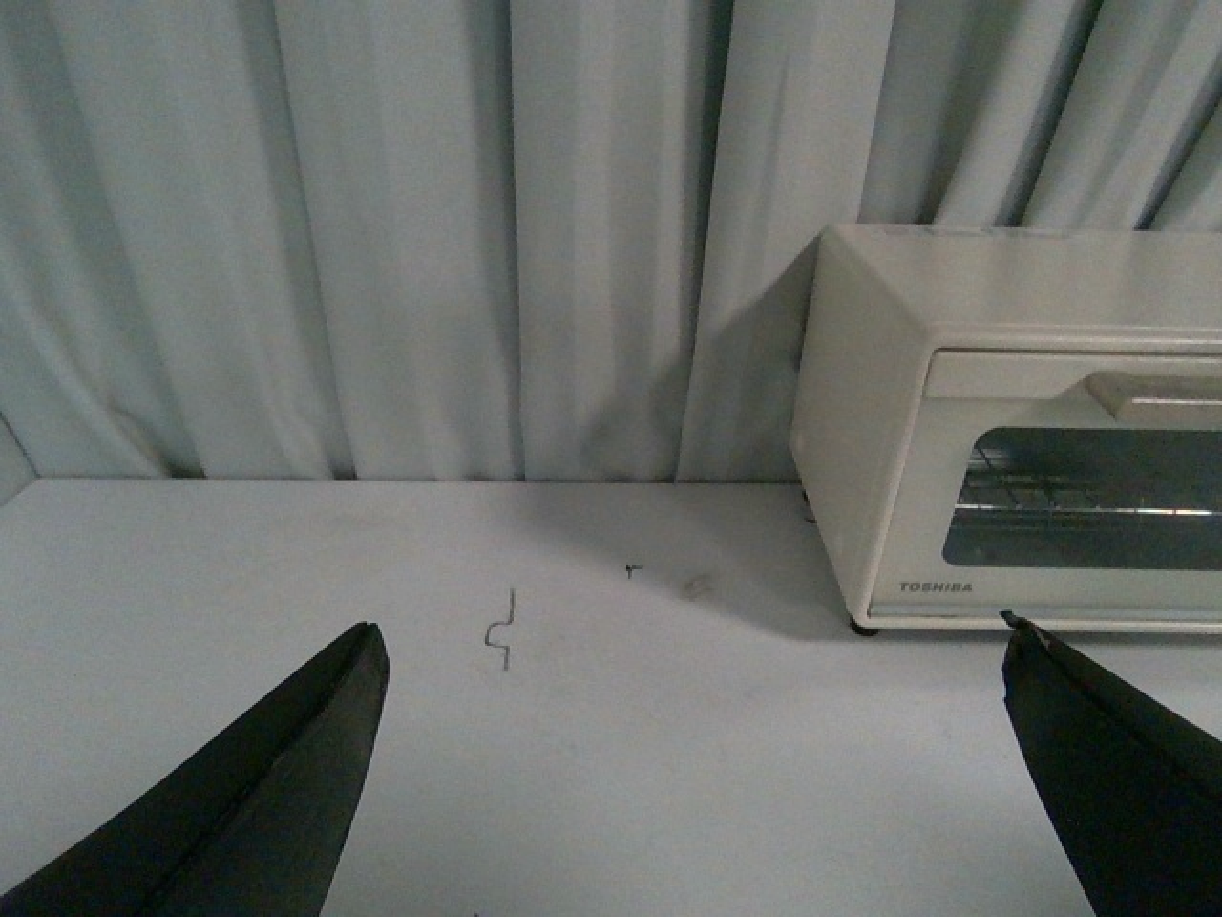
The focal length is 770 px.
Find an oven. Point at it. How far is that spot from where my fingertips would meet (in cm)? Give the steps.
Where the fingertips would meet: at (677, 630), depth: about 10.2 cm
Oven: at (1012, 421), depth: about 36.1 cm
Ahead = object depth - fingertip depth = 36.1 - 10.2 = 25.9 cm
Right of the fingertips: about 18.3 cm
Down from the fingertips: about -4.4 cm
Straight-line distance = sqrt(ahead^2 + right^2 + down^2) = sqrt(25.9^2 + 18.3^2 + (-4.4)^2) = 32.0 cm
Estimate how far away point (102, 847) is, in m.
0.063
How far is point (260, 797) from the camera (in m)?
0.071
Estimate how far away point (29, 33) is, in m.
0.414
